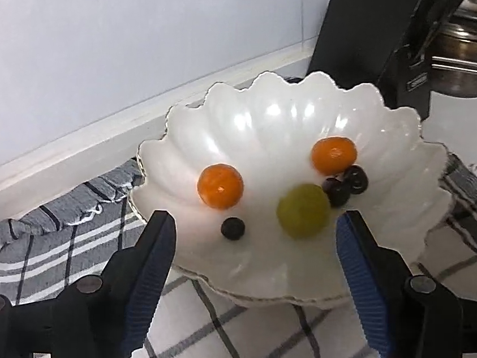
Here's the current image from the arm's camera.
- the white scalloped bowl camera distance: 0.405 m
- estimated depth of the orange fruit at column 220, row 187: 0.319 m
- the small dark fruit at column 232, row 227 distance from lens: 0.302 m
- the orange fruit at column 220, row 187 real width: 0.044 m
